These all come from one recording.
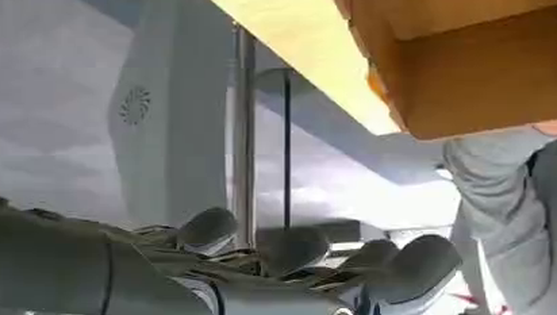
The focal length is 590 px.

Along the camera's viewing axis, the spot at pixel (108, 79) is 7.8 feet out.
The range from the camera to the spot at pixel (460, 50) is 1.0 feet.
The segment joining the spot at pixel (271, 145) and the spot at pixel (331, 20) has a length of 8.4 feet.
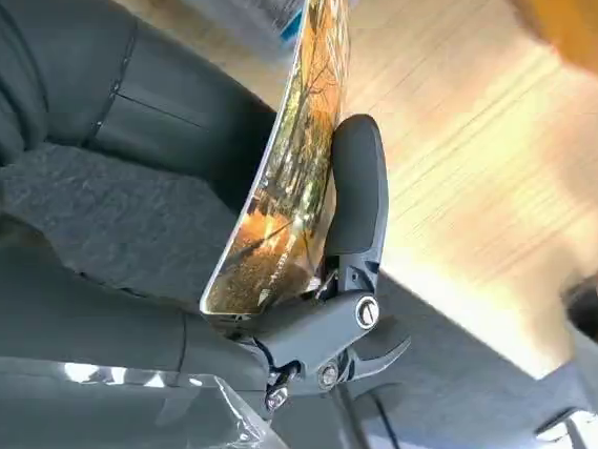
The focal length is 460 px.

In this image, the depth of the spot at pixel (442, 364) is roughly 6.7 feet.
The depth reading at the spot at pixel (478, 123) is 0.8 feet.
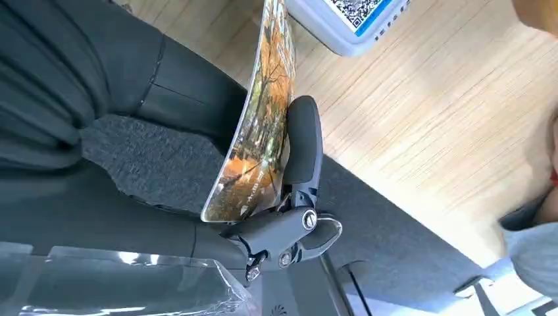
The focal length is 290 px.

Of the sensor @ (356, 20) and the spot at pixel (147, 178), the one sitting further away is the spot at pixel (147, 178).
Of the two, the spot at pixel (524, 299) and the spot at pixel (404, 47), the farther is the spot at pixel (524, 299).
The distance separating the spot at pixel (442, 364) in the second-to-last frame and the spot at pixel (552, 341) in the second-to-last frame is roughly 5.7 feet.
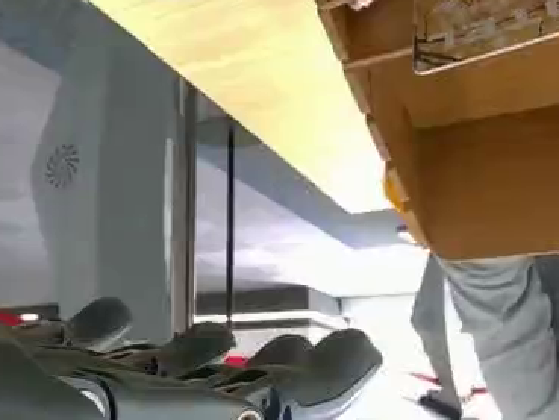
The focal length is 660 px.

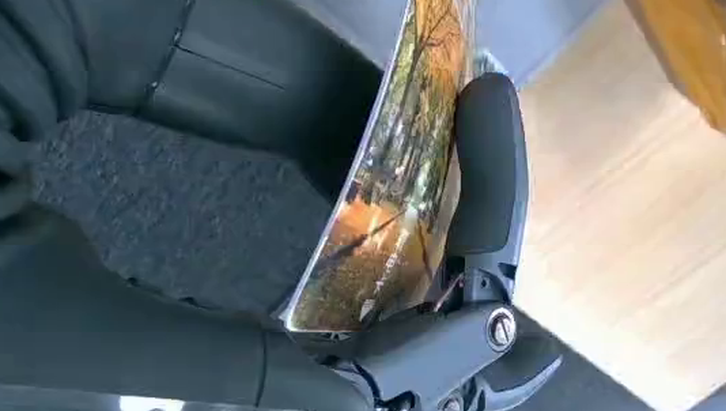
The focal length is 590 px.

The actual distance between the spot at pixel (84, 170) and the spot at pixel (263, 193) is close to 1.0 feet.
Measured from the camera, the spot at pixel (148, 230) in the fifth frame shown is 3.8 feet away.
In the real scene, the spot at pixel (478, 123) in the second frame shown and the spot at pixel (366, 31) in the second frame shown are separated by 0.3 feet, point to point.
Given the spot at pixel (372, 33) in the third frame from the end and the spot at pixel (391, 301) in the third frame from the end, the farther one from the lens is the spot at pixel (391, 301) in the third frame from the end.
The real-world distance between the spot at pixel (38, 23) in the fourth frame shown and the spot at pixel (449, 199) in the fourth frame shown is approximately 5.2 feet.
